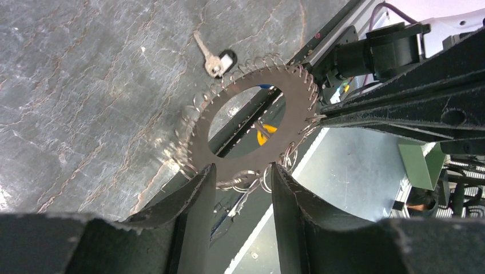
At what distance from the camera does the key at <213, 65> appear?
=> 12.0 inches.
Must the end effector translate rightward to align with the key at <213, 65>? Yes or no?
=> No.
